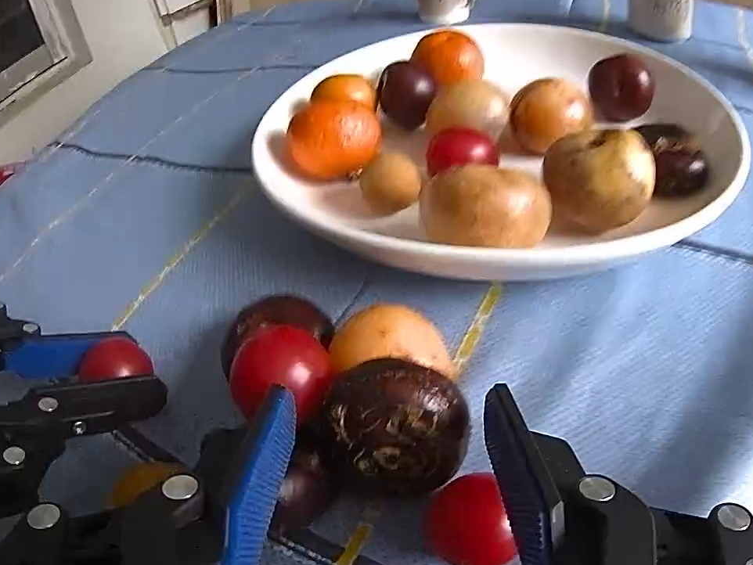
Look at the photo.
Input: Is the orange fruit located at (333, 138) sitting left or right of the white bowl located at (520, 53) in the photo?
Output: left
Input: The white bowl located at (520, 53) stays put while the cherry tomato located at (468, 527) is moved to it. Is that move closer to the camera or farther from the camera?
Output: farther
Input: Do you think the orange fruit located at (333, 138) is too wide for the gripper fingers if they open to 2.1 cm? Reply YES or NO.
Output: YES
